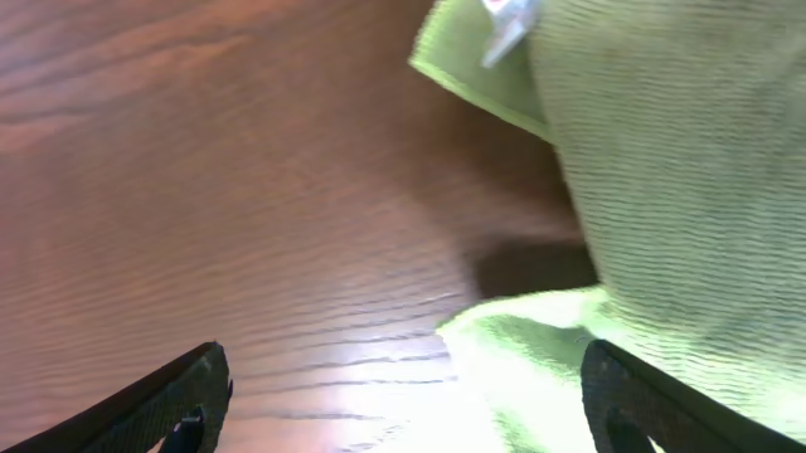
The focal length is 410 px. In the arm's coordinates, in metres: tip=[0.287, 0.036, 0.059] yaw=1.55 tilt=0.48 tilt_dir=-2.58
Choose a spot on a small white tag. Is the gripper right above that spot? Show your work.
Small white tag: pixel (505, 23)
Going straight down, the gripper lands at: (449, 306)
Gap right in the picture ≈ 0.022 m
Gap up in the picture ≈ 0.098 m
Picture right, in the arm's axes = (cos(yaw), sin(yaw)) = (cos(1.55), sin(1.55)) = (0.021, 1.000)
Picture up, in the arm's axes = (-sin(yaw), cos(yaw)) = (-1.000, 0.021)
Move = gap right · picture right + gap up · picture up = 0.022 · (0.021, 1.000) + 0.098 · (-1.000, 0.021) = (-0.098, 0.024) m
Goal = tip + move = (0.287, 0.036) + (-0.098, 0.024) = (0.189, 0.060) m
Length of the move = √((-0.098)² + 0.024²) = 0.101 m
Lined up (within 0.02 m)? 0.101 ≥ 0.02, so no
